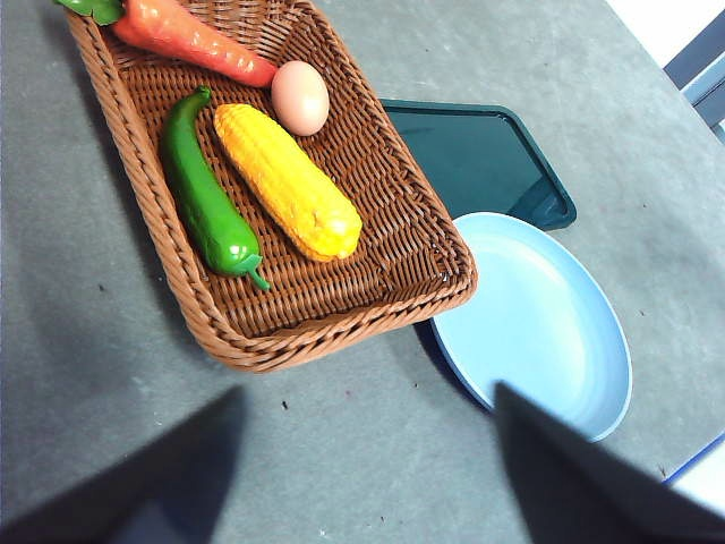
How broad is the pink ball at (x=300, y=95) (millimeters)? 43
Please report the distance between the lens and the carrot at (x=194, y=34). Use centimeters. 35.1
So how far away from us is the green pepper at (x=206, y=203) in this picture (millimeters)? 304
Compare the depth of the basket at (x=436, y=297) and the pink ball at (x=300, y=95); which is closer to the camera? basket
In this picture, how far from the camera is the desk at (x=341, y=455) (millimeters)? 308
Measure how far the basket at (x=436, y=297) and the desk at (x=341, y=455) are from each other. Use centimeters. 11.1
